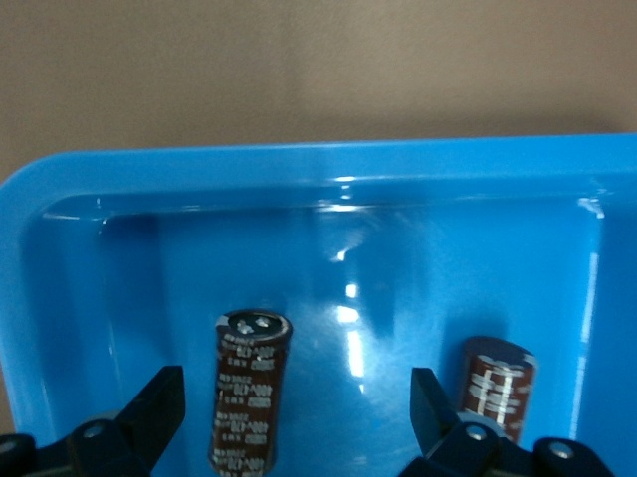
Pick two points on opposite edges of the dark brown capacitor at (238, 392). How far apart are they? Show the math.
Physical size: about 2.4 cm
Edge pixels: (215, 391), (278, 395)
Apparent size = sqrt((278 - 215)^2 + (395 - 391)^2) = 63 px
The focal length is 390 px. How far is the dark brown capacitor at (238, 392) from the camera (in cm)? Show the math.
Distance from the camera = focal length * physical size / apparent size = 390 * 2.4 / 63 = 14.9 cm
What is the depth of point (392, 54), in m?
0.15
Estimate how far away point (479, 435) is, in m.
0.10
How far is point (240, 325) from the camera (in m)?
0.15
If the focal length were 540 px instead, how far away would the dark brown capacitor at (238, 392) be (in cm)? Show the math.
Distance from the camera = focal length * physical size / apparent size = 540 * 2.4 / 63 = 20.6 cm
